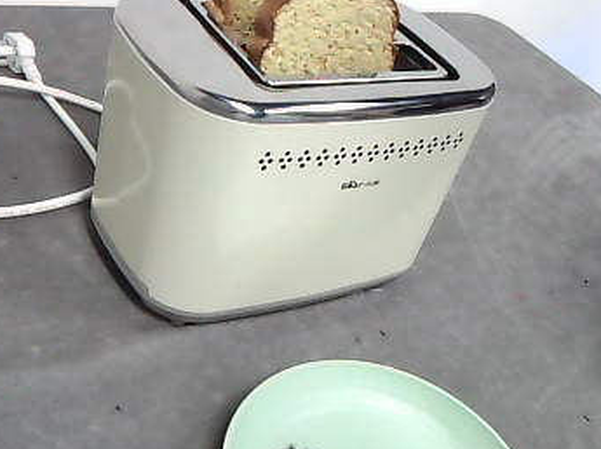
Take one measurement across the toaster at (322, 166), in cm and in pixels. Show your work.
Actual span ~ 24.8 cm
Edges: (98, 146), (452, 179)
Apparent span = sqrt((452 - 98)**2 + (179 - 146)**2) = 356 px
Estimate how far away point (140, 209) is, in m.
0.505
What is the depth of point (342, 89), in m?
0.466
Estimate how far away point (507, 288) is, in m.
0.692
